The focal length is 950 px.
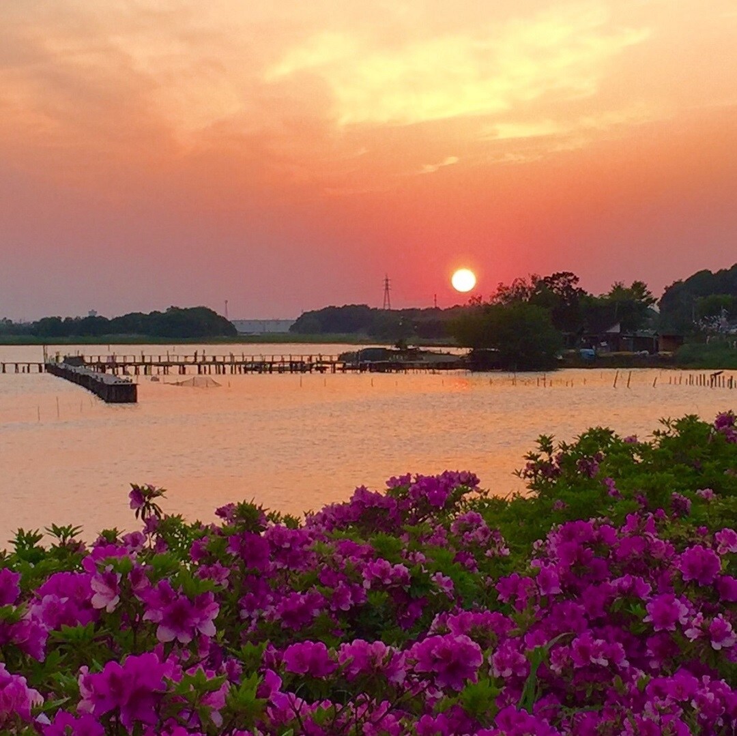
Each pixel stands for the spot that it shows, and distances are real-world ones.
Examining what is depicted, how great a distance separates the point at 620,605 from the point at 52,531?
3006 mm

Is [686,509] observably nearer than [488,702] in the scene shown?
No

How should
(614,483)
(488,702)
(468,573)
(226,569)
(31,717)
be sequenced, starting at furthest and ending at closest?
(614,483) > (468,573) > (226,569) > (488,702) > (31,717)

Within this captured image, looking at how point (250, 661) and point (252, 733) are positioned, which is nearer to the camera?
point (252, 733)

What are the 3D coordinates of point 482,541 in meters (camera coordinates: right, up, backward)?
(0.73, -1.10, -6.02)

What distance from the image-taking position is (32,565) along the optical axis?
5.01m

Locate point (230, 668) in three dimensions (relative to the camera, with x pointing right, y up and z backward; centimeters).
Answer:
(-50, -108, -340)

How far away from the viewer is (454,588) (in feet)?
16.8

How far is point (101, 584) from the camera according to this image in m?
3.12

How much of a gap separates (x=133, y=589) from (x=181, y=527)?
113 inches

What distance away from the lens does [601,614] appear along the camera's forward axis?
3842mm

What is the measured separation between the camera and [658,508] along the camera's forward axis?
23.1 ft

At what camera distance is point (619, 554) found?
13.6 feet

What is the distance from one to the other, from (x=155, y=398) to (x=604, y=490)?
242ft

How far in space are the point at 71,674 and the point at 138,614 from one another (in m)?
0.32

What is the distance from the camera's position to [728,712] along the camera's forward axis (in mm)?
3090

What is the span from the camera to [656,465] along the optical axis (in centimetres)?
940

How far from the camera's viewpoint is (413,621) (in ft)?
15.5

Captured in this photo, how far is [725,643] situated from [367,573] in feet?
5.54

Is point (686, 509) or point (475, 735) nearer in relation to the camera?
point (475, 735)

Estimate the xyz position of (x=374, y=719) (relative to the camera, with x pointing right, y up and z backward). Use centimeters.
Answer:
(2, -104, -281)

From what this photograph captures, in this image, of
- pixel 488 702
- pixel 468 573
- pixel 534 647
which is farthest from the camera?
pixel 468 573

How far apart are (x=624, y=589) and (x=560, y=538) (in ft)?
1.37
